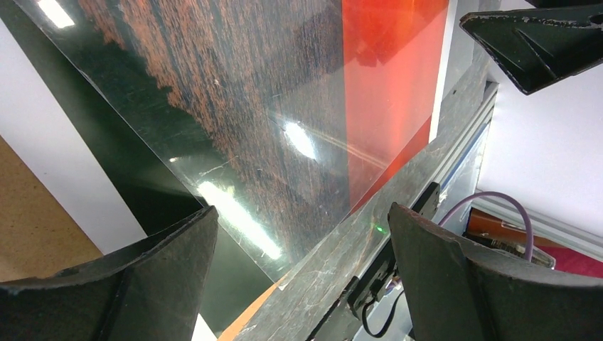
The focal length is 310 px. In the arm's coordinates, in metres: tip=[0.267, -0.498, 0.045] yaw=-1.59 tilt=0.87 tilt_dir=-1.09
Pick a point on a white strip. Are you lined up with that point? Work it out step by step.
White strip: at (38, 131)
Where the gripper would land, going straight down: (260, 186)
Gap right in the picture ~ -0.080 m
Gap up in the picture ~ 0.055 m
Picture right, in the arm's axes = (cos(yaw), sin(yaw)) = (cos(-1.59), sin(-1.59)) = (-0.019, -1.000)
Picture up, in the arm's axes = (-sin(yaw), cos(yaw)) = (1.000, -0.019)
Move = gap right * picture right + gap up * picture up = -0.080 * (-0.019, -1.000) + 0.055 * (1.000, -0.019) = (0.057, 0.079) m
Target = tip + move = (0.267, -0.498) + (0.057, 0.079) = (0.324, -0.419) m
Length of the move = sqrt(0.057**2 + 0.079**2) = 0.097 m
Lined up (within 0.02 m)? 0.097 >= 0.02, so no
